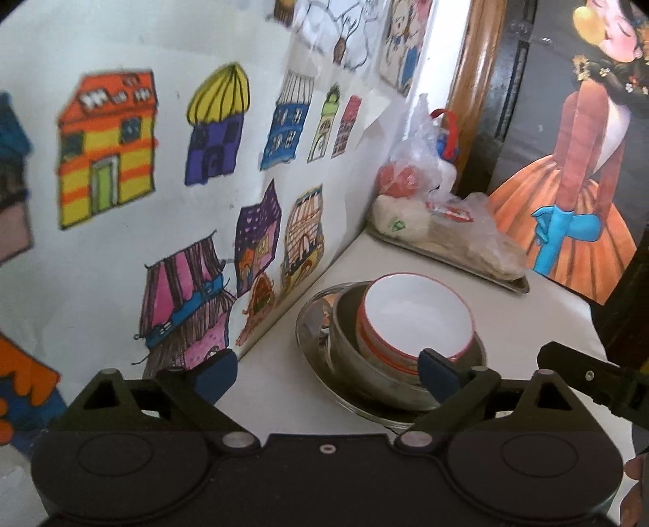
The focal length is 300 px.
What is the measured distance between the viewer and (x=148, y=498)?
3.6cm

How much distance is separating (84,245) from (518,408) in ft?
0.458

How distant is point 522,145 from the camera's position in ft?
2.121

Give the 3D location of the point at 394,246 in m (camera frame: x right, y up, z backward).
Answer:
(0.104, 0.051, -0.468)

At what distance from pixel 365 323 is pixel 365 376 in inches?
1.43

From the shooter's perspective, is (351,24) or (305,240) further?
(305,240)

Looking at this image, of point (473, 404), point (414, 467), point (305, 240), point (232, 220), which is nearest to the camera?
point (414, 467)

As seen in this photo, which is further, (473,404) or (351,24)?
(351,24)

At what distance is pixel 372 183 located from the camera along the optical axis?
44.7 cm

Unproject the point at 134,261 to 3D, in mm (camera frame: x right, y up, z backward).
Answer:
(-75, 7, -101)

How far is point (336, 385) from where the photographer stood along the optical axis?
0.634ft

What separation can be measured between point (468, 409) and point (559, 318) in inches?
19.43

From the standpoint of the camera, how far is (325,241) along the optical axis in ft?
1.019

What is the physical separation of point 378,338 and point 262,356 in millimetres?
99

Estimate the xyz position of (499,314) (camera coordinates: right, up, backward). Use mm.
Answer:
(241, -50, -374)

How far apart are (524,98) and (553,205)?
318mm

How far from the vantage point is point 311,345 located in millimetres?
219

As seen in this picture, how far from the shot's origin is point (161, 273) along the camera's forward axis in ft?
0.390

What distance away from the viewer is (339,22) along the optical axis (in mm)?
156

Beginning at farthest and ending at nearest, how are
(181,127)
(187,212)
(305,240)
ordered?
(305,240), (187,212), (181,127)

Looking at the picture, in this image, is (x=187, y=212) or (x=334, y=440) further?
(x=187, y=212)

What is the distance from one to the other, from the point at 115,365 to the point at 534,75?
97.9cm

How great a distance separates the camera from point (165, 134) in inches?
3.53
